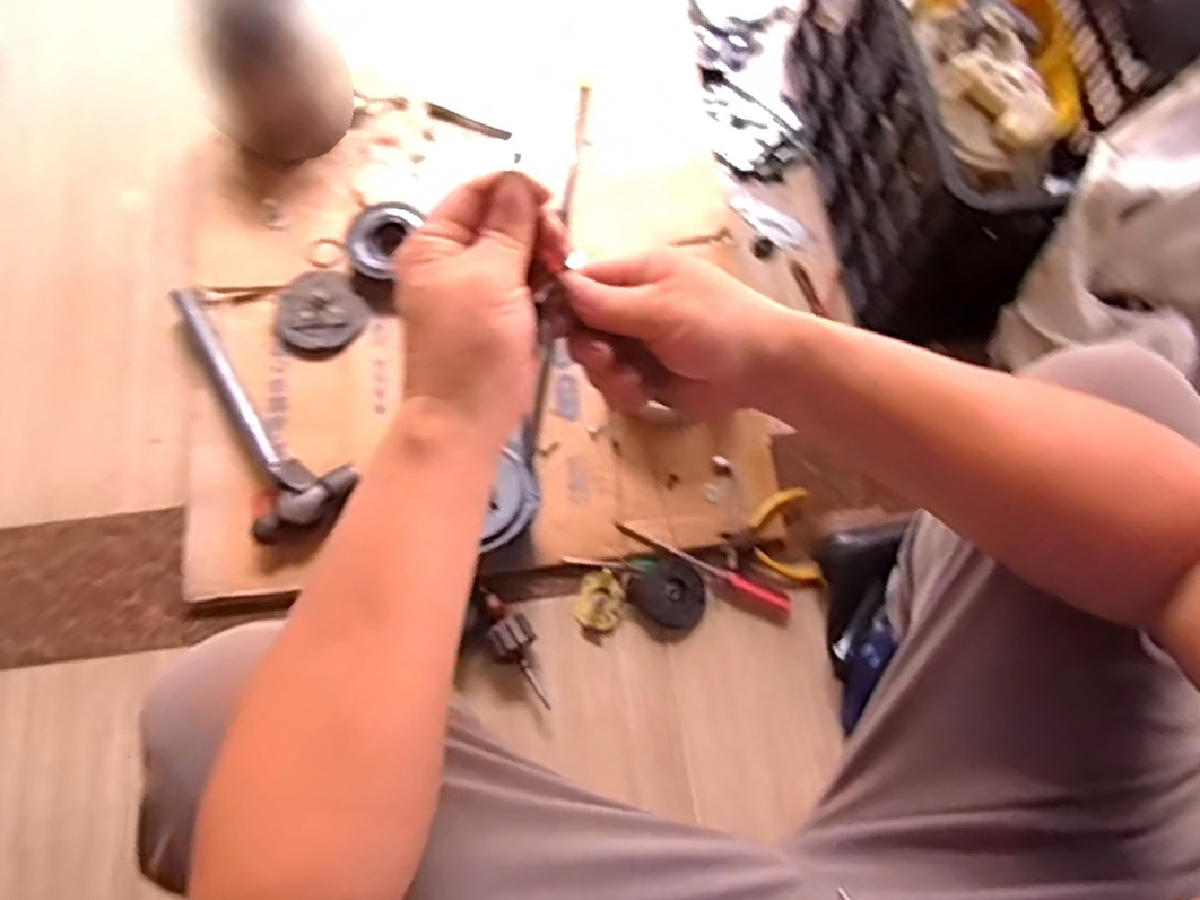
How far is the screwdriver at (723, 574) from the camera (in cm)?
86.3
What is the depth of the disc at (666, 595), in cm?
86.9
